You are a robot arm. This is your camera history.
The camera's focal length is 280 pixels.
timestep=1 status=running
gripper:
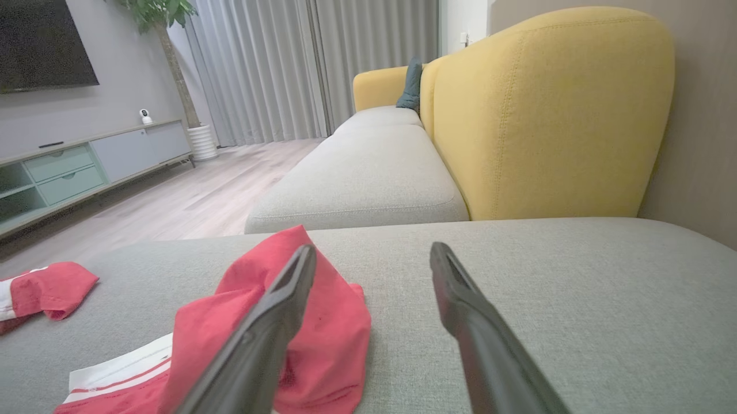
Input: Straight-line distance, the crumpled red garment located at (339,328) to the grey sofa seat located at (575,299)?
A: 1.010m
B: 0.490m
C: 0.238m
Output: C: 0.238m
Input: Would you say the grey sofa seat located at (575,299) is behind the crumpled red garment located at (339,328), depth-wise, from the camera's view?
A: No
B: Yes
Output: B: Yes
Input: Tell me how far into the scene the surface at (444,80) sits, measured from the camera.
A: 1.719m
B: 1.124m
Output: B: 1.124m
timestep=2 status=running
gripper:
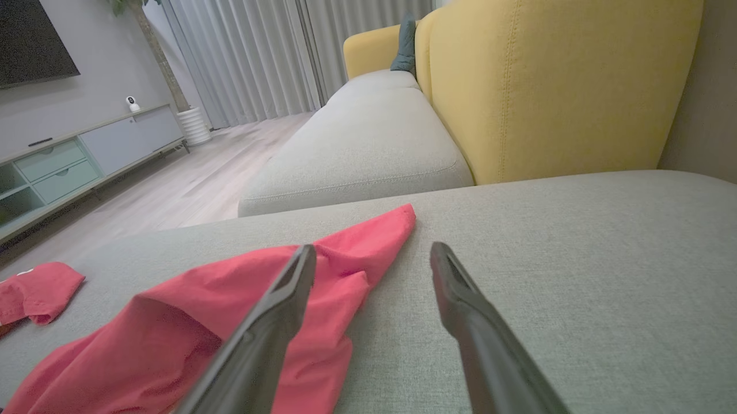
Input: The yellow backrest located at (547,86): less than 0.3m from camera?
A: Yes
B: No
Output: B: No
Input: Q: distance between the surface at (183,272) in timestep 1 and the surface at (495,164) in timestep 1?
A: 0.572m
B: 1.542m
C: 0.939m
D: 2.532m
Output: A: 0.572m
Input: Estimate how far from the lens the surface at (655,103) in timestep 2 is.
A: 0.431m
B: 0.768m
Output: A: 0.431m
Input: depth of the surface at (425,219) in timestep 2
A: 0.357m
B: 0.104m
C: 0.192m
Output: A: 0.357m
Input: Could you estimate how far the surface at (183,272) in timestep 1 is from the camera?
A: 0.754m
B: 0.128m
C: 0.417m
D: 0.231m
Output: C: 0.417m
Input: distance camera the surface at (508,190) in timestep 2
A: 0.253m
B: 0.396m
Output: B: 0.396m
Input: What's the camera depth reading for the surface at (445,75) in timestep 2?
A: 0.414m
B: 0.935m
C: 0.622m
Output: B: 0.935m
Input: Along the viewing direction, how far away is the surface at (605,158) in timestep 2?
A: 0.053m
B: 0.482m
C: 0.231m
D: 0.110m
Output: B: 0.482m
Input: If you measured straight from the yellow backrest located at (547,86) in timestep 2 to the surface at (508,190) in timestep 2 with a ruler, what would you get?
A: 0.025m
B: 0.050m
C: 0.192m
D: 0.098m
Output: C: 0.192m
